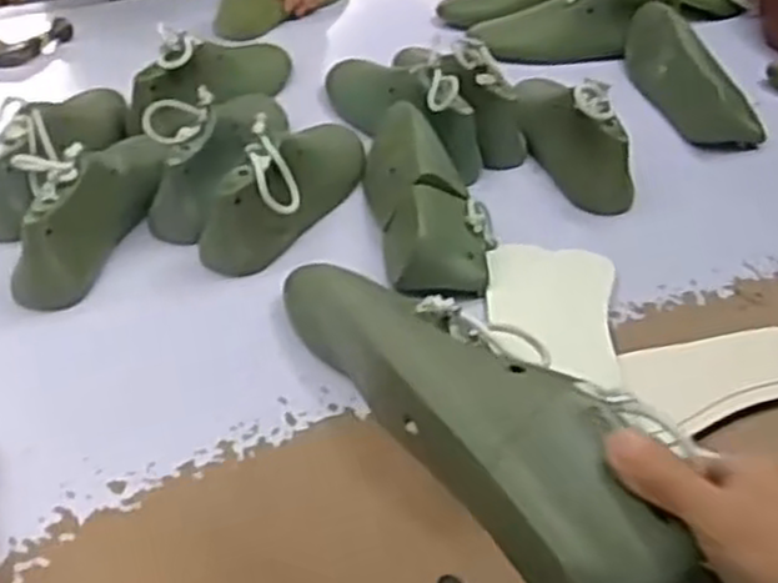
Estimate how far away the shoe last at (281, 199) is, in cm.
86.4
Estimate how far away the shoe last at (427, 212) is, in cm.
86.1
